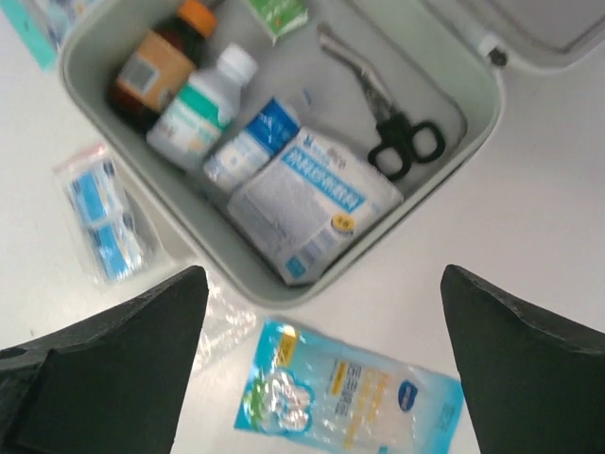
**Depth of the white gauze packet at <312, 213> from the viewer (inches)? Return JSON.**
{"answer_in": 12.6}

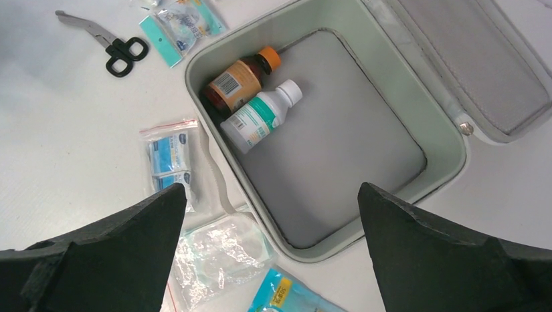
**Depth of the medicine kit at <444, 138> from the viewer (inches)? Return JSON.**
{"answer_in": 12.1}

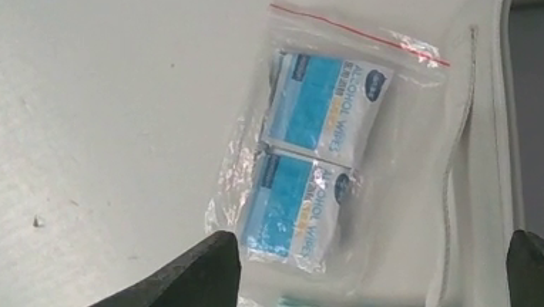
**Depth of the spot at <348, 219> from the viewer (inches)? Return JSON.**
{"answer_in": 11.3}

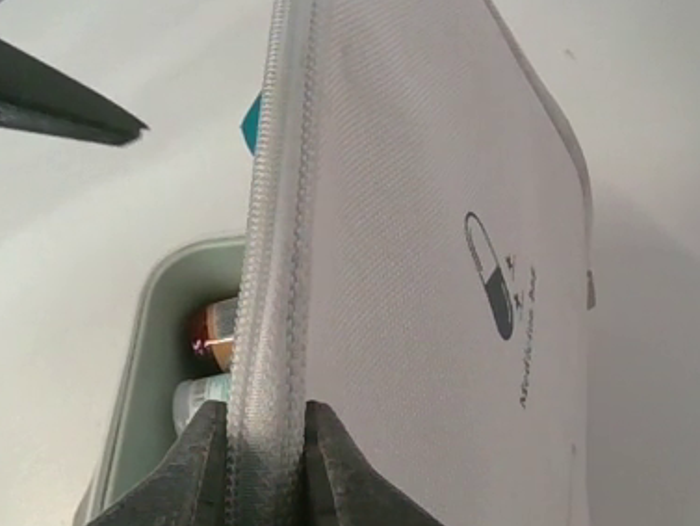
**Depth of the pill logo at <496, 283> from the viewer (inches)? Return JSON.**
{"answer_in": 9.5}

